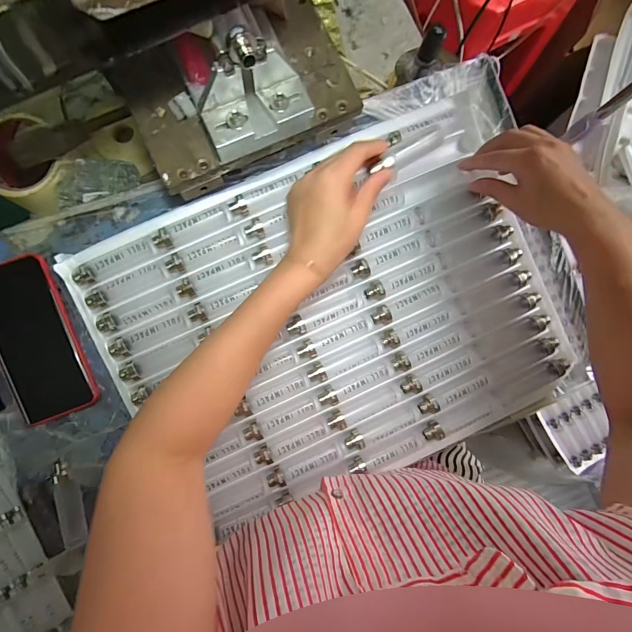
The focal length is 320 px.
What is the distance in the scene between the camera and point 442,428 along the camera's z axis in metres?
0.34

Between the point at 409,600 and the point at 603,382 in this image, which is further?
the point at 603,382

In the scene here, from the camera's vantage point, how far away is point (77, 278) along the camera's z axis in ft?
1.03

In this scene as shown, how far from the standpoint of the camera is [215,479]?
31.4cm

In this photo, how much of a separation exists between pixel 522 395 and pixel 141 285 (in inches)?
16.78

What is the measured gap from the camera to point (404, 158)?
29.7 centimetres

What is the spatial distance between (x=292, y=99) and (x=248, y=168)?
82 mm

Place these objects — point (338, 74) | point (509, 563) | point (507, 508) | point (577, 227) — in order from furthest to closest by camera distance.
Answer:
point (338, 74) → point (577, 227) → point (507, 508) → point (509, 563)

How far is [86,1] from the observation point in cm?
18.6

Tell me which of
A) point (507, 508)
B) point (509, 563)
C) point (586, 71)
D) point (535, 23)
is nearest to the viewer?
point (509, 563)

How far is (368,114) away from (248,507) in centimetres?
43.7

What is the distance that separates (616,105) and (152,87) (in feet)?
2.75

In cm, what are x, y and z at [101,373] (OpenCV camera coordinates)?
(-22.4, 6.1, 32.5)

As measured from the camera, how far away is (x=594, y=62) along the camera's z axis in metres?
0.81

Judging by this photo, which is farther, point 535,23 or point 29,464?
point 535,23

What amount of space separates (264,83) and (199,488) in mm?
331

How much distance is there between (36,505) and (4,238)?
275 mm

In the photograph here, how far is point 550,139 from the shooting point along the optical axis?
295mm

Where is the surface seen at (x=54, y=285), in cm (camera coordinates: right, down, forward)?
(-26.4, -3.0, 32.0)

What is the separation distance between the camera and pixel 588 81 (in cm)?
80.9

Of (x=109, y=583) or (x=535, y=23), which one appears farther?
(x=535, y=23)

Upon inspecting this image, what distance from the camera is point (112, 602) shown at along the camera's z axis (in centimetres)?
15.8

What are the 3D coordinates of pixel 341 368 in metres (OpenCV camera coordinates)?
(0.026, 0.056, 0.335)
